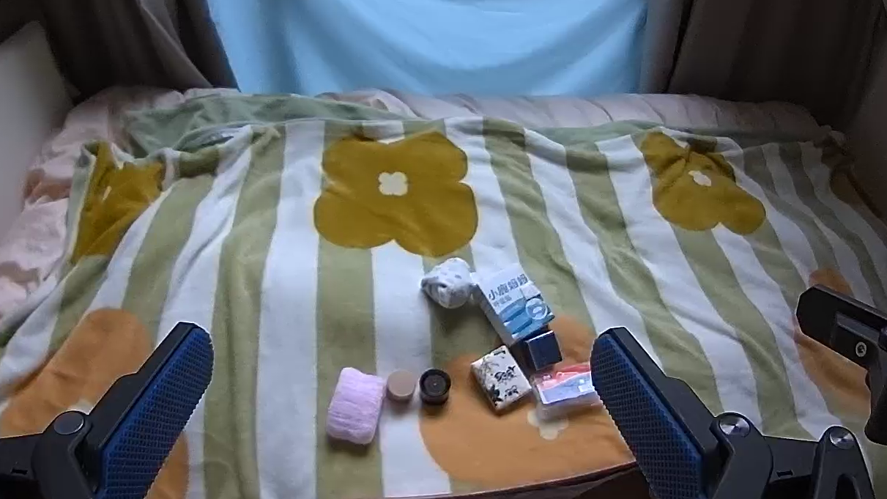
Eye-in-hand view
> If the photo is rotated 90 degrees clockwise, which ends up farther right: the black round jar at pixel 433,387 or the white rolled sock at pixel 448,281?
the white rolled sock
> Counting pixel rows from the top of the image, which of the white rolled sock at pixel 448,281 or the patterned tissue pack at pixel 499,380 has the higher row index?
the patterned tissue pack
